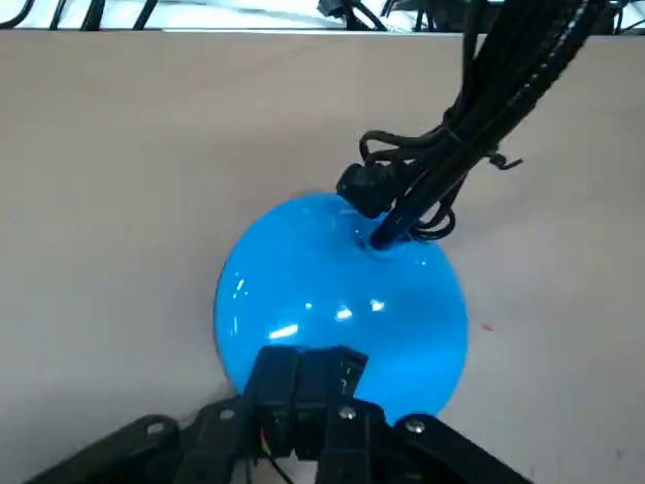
Say the depth of point (234, 192).
about 0.235m
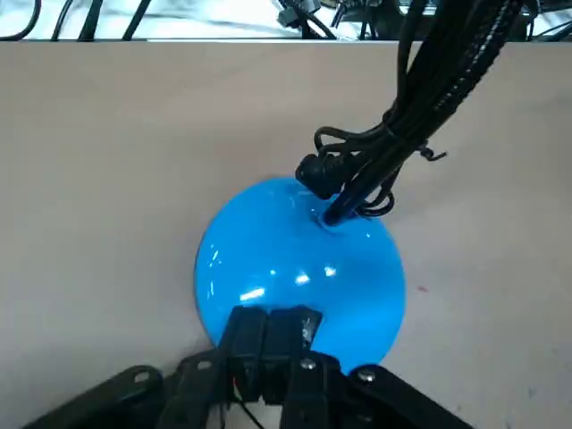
Say the depth of point (366, 31).
about 0.353m
